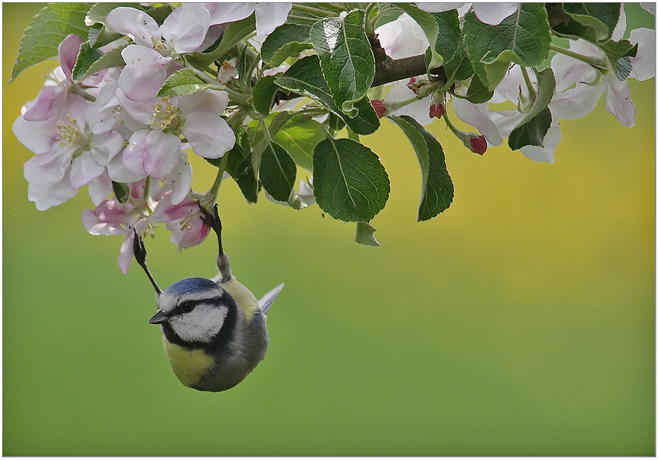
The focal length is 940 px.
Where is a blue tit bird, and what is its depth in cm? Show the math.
Pixel: (210, 323)
Edge pixels: (199, 203), (230, 387)
Size in the image = √((230 − 199)² + (387 − 203)²) = 187 px
Actual size ≈ 5.9 cm
Distance = focal length × actual size / size in the image = 940 × 5.9 / 187 = 29.7 cm
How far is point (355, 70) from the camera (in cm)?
17.5
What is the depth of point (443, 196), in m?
0.201
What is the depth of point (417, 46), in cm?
20.2
